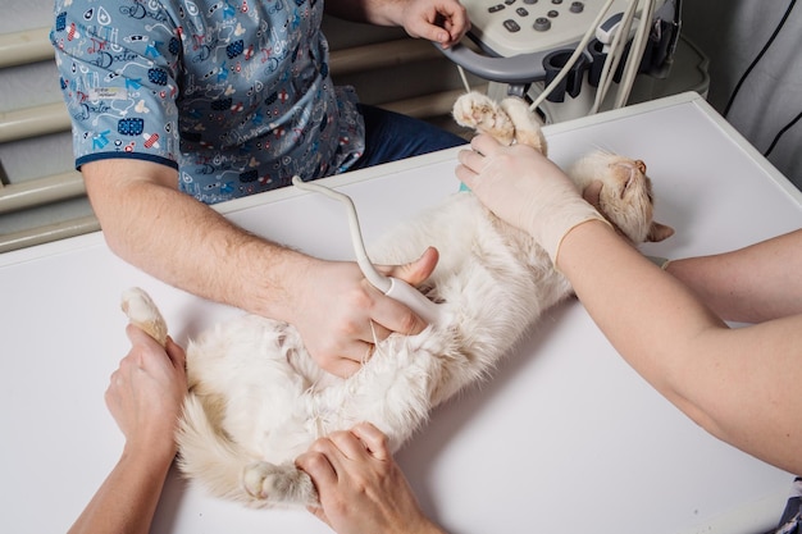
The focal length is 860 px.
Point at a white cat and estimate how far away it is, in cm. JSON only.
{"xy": [404, 370], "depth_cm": 82.1}
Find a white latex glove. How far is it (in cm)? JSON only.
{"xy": [524, 190], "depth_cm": 88.7}
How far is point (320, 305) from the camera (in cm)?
81.7
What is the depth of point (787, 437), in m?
0.680
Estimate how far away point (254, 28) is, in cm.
99.5
